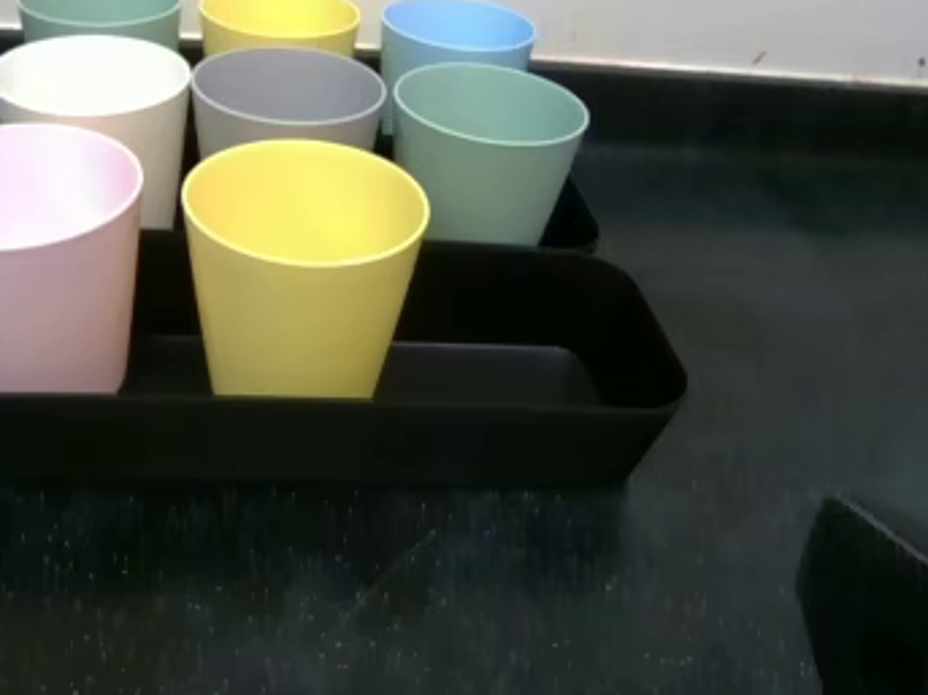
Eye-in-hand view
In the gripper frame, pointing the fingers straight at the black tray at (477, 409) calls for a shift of 31 mm right and 84 mm down.
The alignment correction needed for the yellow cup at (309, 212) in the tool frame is 24 mm left and 45 mm down.
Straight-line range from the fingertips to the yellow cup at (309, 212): 210 mm.
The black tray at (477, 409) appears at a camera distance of 264 mm.
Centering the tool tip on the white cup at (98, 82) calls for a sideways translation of 116 mm left.
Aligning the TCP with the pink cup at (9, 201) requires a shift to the left.
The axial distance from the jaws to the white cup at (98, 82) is 271 mm.
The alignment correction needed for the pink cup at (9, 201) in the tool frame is 121 mm left and 37 mm down.
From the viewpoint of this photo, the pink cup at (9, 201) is 287 mm away.
